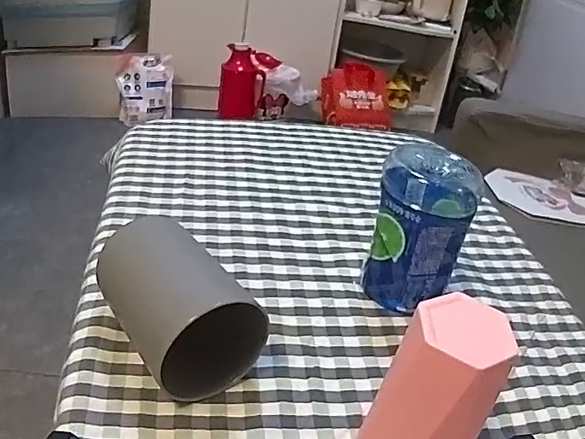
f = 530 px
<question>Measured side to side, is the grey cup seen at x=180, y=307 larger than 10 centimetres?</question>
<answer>No</answer>
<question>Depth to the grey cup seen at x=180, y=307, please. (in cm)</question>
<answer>Around 26.6 centimetres</answer>
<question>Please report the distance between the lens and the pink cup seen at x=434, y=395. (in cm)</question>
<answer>Around 23.4 centimetres</answer>
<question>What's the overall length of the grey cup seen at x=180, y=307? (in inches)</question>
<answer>Around 4.6 inches</answer>
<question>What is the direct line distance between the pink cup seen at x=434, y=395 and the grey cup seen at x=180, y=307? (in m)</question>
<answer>Around 0.133 metres</answer>
